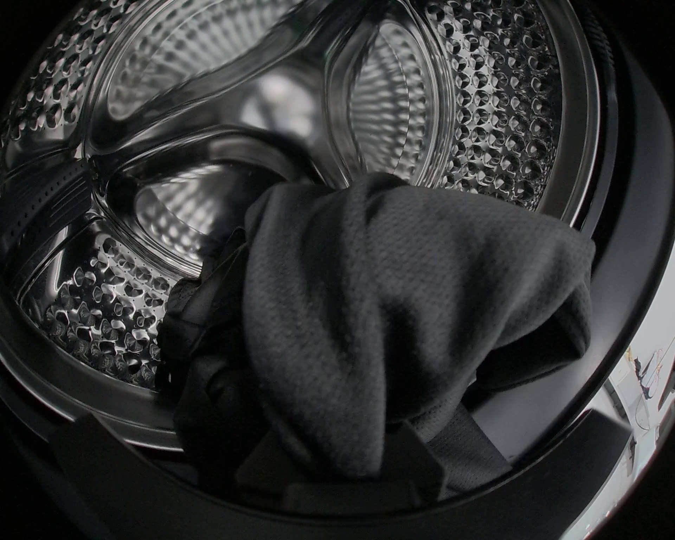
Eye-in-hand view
| the drum at (282,105) or point (434,180) nearer camera | the drum at (282,105) |
| distance between point (415,152) and the drum at (282,105) | 23.2 cm |
| more distant of point (257,138) / point (193,206) | point (193,206) |
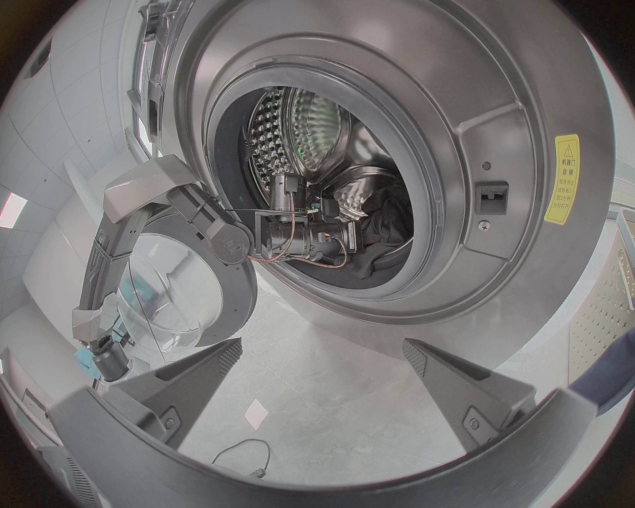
| point (283,289) or point (224,191) nearer camera | point (224,191) |
| distance between point (201,270) and point (193,145) | 24.3 cm |
| more distant of point (193,145) / point (353,369) | point (353,369) |
